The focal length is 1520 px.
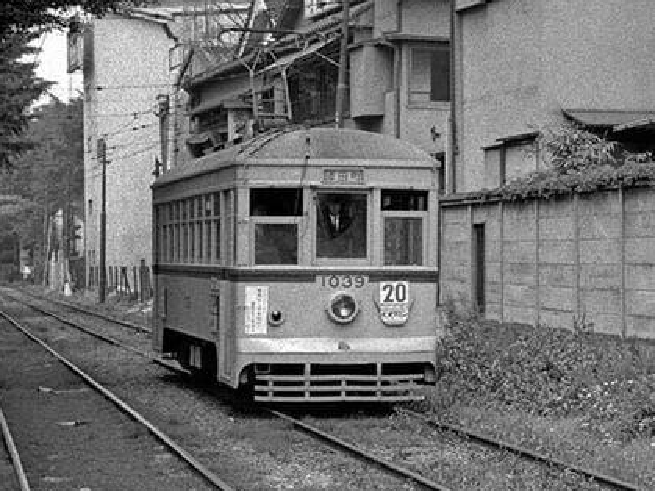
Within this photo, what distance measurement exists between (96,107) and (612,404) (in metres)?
54.5

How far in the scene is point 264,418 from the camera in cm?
1582

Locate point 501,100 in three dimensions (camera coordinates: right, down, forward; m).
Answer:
(2.78, -2.32, 24.32)

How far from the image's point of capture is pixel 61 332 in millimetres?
34496

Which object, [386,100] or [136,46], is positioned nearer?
[386,100]

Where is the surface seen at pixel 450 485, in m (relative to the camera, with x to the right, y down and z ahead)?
(0.89, 1.73, 11.06)

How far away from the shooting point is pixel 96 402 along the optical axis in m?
18.2

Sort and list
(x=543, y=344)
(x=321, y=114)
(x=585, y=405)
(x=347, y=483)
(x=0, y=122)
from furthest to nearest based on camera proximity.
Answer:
(x=321, y=114), (x=0, y=122), (x=543, y=344), (x=585, y=405), (x=347, y=483)

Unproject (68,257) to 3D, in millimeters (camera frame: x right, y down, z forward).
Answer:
(-12231, 550, 71767)

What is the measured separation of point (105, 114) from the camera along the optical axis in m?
66.1

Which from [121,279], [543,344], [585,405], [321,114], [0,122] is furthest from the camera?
[121,279]

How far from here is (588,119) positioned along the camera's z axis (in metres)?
23.0

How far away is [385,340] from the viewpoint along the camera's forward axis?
15404 mm

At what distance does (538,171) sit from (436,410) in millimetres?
7548

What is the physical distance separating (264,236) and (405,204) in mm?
1517

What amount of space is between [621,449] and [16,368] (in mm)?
13720

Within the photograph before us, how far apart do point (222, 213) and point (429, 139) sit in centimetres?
1603

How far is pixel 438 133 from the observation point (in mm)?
30063

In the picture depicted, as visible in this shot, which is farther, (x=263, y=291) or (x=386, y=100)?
(x=386, y=100)

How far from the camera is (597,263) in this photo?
16.7 m

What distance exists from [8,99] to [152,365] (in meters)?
8.44

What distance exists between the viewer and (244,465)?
12715mm

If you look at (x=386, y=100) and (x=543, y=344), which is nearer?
(x=543, y=344)
